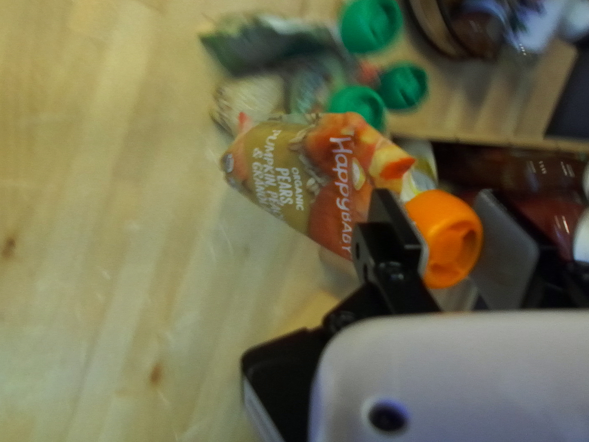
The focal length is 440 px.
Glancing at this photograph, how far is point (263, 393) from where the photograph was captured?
9.1 centimetres

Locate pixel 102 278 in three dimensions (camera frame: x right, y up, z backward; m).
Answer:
(-0.152, -0.045, -0.337)

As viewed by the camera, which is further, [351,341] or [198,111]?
[198,111]

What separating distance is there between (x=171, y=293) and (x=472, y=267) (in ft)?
0.918

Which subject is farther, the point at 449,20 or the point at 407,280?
the point at 449,20

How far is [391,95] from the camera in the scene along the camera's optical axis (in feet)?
0.857

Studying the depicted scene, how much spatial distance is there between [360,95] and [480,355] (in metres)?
0.179

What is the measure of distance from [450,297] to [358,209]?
47.9cm

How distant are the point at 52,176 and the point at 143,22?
127mm

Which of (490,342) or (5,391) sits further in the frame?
(5,391)

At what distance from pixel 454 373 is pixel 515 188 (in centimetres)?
39.1

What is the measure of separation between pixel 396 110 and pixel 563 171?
217 mm

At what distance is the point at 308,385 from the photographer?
86mm

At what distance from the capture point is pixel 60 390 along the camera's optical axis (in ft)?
1.127

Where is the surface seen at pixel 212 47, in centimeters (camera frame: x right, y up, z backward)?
(-6.4, 13.4, -33.2)

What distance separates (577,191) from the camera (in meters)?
0.390

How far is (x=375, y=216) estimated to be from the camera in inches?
5.97

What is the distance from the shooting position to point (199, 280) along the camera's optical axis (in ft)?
1.272

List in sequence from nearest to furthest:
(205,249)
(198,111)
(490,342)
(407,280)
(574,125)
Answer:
(490,342) → (407,280) → (198,111) → (205,249) → (574,125)

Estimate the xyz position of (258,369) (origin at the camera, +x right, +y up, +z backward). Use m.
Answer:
(-0.008, -0.033, -0.096)

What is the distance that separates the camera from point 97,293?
0.338 m

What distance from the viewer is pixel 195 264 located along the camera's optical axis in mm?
381

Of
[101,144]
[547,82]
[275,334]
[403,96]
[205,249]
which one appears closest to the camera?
[403,96]
